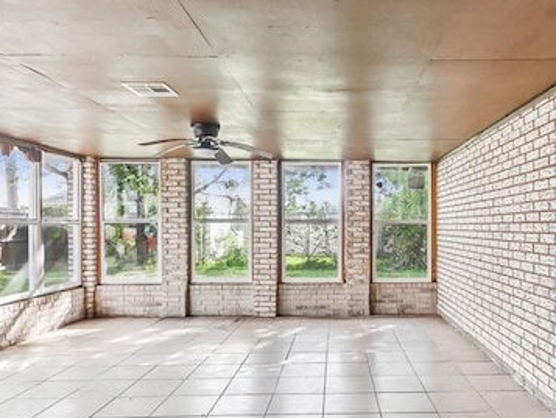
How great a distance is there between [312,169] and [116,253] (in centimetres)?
335

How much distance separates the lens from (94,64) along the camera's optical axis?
3297 millimetres

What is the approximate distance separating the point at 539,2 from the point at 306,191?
19.0 ft

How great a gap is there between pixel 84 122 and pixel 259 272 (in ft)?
11.2

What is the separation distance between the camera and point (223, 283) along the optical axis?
7755mm

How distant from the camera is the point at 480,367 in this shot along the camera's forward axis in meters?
4.55

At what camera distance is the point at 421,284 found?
7.43m

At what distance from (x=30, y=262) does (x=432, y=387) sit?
5.38 metres

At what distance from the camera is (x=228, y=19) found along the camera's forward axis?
2.48 metres

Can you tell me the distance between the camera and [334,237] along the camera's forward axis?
7.71 metres

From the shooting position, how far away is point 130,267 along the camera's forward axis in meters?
8.01

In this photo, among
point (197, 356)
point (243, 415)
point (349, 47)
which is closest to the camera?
point (349, 47)

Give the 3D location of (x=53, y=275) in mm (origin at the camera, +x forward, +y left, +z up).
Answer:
(7341, 3106, -942)

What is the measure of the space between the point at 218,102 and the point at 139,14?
5.26 ft

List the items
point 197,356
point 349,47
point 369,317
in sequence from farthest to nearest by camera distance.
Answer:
1. point 369,317
2. point 197,356
3. point 349,47

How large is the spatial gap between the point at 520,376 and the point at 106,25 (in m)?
4.04

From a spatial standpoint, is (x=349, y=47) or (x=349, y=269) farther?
(x=349, y=269)

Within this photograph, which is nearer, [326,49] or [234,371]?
[326,49]

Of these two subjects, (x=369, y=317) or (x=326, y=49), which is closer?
(x=326, y=49)

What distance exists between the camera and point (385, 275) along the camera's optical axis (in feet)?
24.9

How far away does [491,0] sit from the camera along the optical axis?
2.13 metres

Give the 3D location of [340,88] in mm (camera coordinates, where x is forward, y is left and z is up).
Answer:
(3545, -467, 879)

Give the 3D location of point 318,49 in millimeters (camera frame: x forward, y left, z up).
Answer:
(2792, -242, 908)
